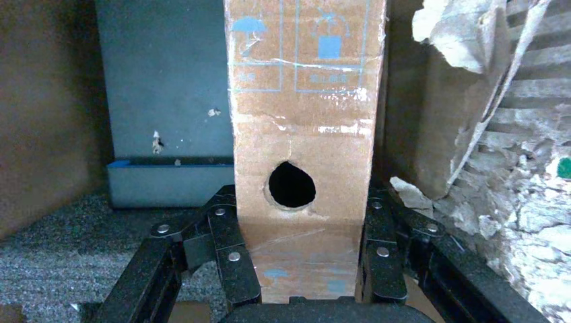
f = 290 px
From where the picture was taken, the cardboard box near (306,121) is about 0.10 metres away.
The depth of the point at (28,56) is 0.24 metres.
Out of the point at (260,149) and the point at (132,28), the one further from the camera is the point at (132,28).
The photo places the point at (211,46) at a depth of 0.29 metres.
